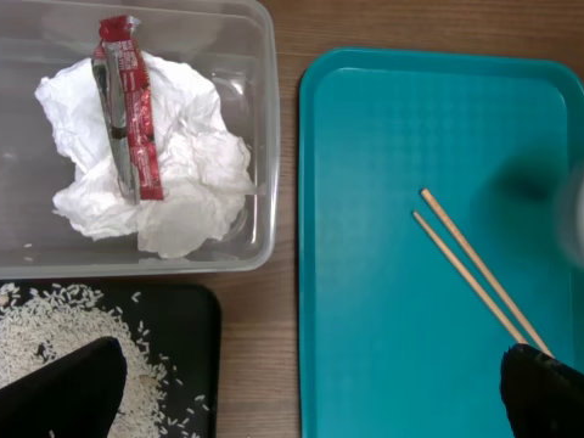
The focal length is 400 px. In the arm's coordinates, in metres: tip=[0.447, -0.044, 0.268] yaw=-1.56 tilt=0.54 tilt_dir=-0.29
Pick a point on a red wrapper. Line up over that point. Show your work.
Red wrapper: at (117, 43)
Going straight down, the gripper lands at: (262, 272)
Offset right in the image: about -0.098 m
Offset up in the image: about 0.153 m
Image right, in the arm's axes = (cos(yaw), sin(yaw)) = (cos(-1.56), sin(-1.56)) = (0.011, -1.000)
Image up, in the arm's axes = (-sin(yaw), cos(yaw)) = (1.000, 0.011)
Move = offset right * image right + offset up * image up = -0.098 * (0.011, -1.000) + 0.153 * (1.000, 0.011) = (0.152, 0.100) m
New position = tip + move = (0.447, -0.044) + (0.152, 0.100) = (0.599, 0.056) m
Length of the move = sqrt(0.152^2 + 0.100^2) = 0.182 m
Already lined up (within 0.02 m)? 0.182 >= 0.02, so no
